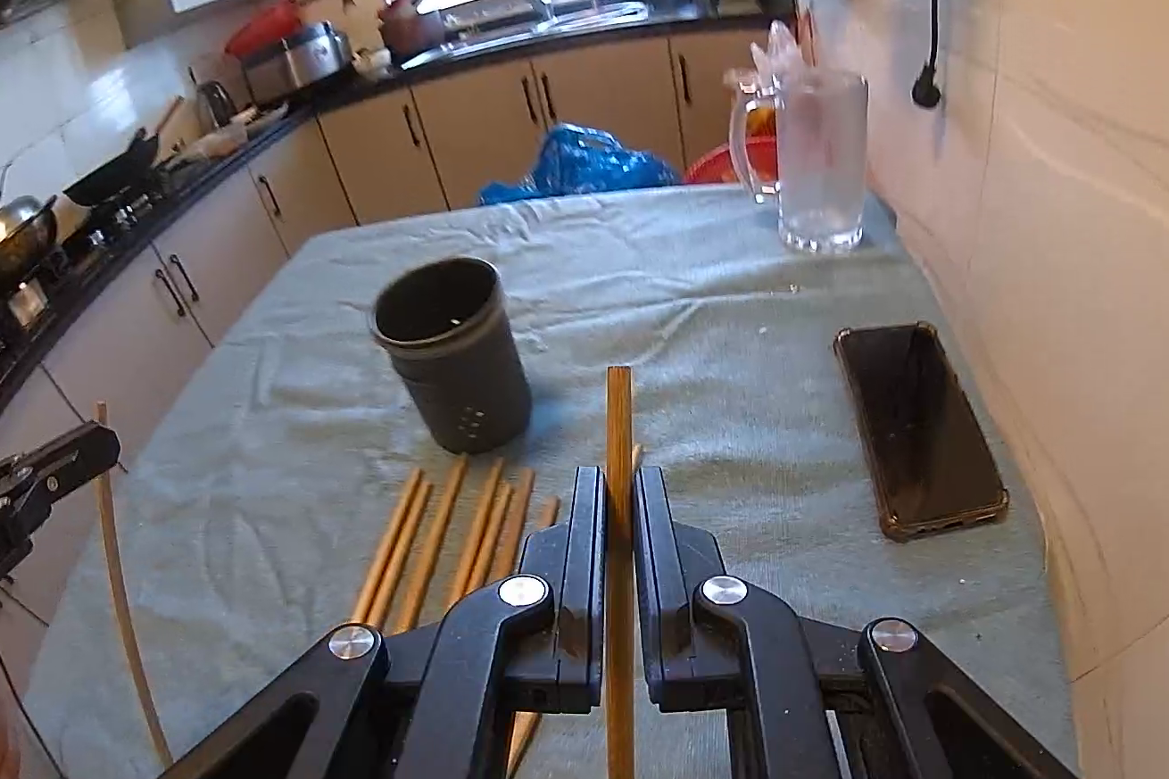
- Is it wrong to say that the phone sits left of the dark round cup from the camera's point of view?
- yes
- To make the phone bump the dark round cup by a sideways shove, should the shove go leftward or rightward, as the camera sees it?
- leftward
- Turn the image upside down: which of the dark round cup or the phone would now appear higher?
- the phone
